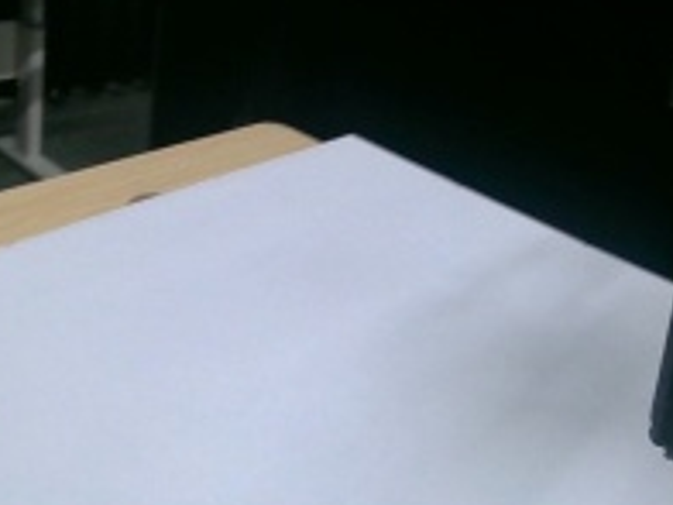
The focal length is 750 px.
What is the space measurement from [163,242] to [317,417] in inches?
7.33

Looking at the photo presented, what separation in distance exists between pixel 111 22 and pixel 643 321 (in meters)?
2.27

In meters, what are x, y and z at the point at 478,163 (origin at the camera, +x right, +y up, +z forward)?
(0.224, 0.144, 1.240)

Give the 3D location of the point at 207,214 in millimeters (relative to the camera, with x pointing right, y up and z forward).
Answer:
(-100, 29, 568)

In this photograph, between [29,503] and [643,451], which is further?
[643,451]

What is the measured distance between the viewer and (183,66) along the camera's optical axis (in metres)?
1.72

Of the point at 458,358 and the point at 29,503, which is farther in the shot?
the point at 458,358

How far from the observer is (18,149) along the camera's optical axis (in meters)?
1.97

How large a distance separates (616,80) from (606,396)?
68.9cm

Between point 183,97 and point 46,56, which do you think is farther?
point 46,56

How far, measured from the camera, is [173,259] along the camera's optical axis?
0.51m

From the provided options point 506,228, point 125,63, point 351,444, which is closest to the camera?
point 351,444

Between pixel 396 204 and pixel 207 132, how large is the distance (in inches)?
45.94

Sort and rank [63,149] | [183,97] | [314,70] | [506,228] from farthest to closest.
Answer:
[63,149], [183,97], [314,70], [506,228]

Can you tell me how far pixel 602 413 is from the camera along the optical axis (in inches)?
18.46

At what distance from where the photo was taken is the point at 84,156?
2142 mm

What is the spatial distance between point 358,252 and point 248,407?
7.84 inches

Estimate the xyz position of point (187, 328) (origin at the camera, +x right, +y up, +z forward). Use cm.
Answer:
(-9.2, -4.6, 44.7)

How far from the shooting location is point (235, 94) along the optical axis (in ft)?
5.42

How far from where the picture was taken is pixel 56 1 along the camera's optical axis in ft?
7.40

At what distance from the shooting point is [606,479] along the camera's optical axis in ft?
1.38

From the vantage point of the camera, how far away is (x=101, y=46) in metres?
2.47

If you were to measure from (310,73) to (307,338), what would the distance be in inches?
43.10
